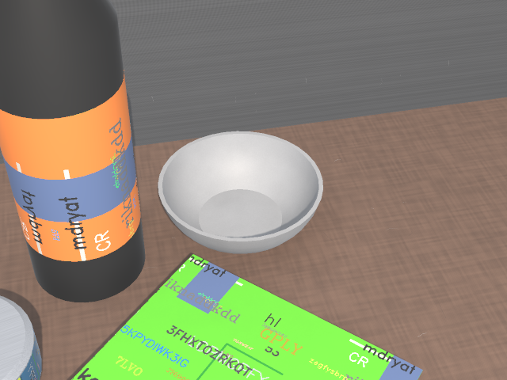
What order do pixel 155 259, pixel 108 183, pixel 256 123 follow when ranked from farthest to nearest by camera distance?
pixel 256 123 → pixel 155 259 → pixel 108 183

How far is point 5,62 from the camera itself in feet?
1.22

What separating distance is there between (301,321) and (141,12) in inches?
17.41

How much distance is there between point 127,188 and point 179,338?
0.10m

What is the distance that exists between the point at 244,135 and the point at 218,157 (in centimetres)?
2.6

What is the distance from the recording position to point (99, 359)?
0.43 m

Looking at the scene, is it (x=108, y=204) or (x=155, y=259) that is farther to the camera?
(x=155, y=259)

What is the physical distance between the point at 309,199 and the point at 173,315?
13.9 cm

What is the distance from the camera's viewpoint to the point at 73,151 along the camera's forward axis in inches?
16.19

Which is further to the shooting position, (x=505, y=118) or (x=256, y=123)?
(x=256, y=123)

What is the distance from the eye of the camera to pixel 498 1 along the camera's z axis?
0.87 m

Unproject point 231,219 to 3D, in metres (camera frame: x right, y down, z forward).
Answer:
(-0.016, 0.022, 0.548)

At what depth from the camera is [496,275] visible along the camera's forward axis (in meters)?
0.52

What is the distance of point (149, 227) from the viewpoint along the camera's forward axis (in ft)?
1.79

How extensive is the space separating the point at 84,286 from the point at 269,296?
0.394 ft

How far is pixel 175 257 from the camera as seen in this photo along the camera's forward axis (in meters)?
0.53

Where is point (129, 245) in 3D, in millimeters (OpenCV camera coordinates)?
(-80, 35, 485)

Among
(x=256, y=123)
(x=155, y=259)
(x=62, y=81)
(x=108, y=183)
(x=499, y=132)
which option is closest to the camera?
(x=62, y=81)

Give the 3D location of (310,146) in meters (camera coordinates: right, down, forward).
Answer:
(0.047, -0.035, 0.619)

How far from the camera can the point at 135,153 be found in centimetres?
60.8

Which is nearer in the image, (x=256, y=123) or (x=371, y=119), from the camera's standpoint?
(x=371, y=119)

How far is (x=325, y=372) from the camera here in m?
0.42

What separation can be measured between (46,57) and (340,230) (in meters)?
0.26
